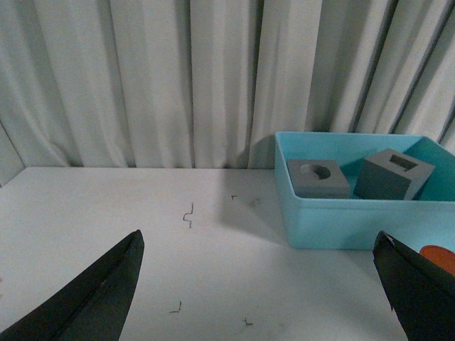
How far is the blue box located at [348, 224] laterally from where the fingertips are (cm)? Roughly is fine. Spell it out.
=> right seventeen centimetres
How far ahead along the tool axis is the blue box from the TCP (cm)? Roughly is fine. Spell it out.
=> twenty-four centimetres
